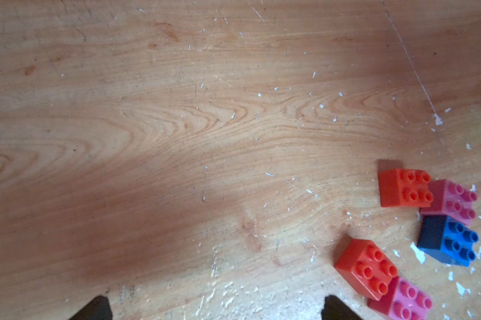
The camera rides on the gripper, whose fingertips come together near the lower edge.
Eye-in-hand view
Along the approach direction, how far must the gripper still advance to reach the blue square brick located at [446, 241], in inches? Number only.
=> 3.3
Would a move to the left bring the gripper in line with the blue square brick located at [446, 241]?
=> no
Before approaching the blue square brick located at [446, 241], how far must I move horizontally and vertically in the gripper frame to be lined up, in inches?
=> right by 8.0 / down by 1.5
